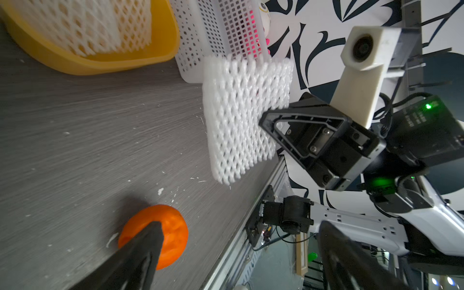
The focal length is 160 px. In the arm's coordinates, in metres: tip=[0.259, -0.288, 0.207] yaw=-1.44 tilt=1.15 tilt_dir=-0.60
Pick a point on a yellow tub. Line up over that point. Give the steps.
Yellow tub: pixel (50, 49)
Going straight down, the gripper lands at: (107, 210)
Gap right in the image ≈ -0.083 m
Gap up in the image ≈ 0.121 m
Image right, in the arm's axes = (cos(yaw), sin(yaw)) = (cos(-1.44), sin(-1.44)) = (0.130, -0.991)
Image up, in the arm's axes = (-sin(yaw), cos(yaw)) = (0.991, 0.130)
Move = gap right × image right + gap up × image up = -0.083 × (0.130, -0.991) + 0.121 × (0.991, 0.130) = (0.109, 0.098) m
Target = tip + move = (0.259, -0.288) + (0.109, 0.098) = (0.368, -0.190) m
Length of the move = √(0.109² + 0.098²) = 0.147 m
Lined up before the move (within 0.02 m)? 0.147 ≥ 0.02, so no
